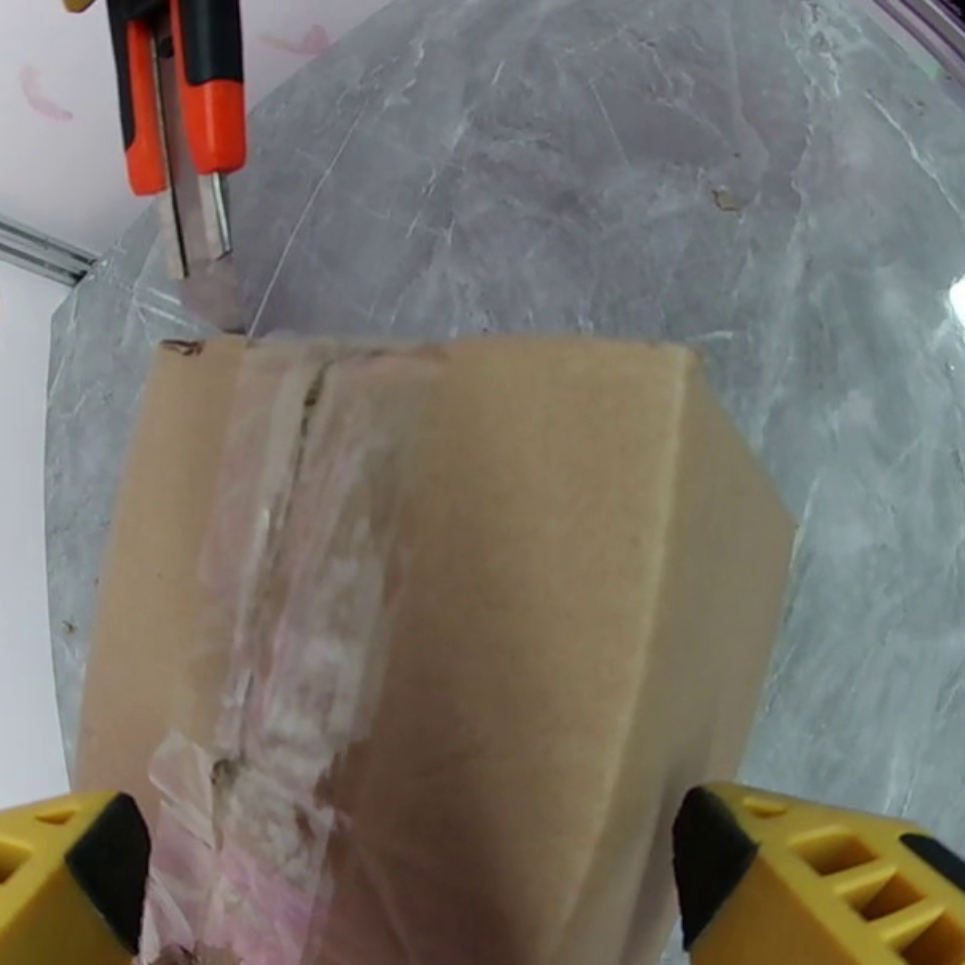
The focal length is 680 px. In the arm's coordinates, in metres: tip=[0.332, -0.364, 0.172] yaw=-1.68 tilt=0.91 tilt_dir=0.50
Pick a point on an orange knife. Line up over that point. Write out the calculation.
Orange knife: at (181, 96)
Going straight down, the gripper lands at: (455, 819)
Gap right in the picture ≈ -0.036 m
Gap up in the picture ≈ 0.132 m
Picture right, in the arm's axes = (cos(yaw), sin(yaw)) = (cos(-1.68), sin(-1.68)) = (-0.109, -0.994)
Picture up, in the arm's axes = (-sin(yaw), cos(yaw)) = (0.994, -0.109)
Move = gap right · picture right + gap up · picture up = -0.036 · (-0.109, -0.994) + 0.132 · (0.994, -0.109) = (0.135, 0.021) m
Target = tip + move = (0.332, -0.364) + (0.135, 0.021) = (0.467, -0.343) m
Length of the move = √(0.135² + 0.021²) = 0.137 m
Lined up already (within 0.02 m)? 0.137 ≥ 0.02, so no
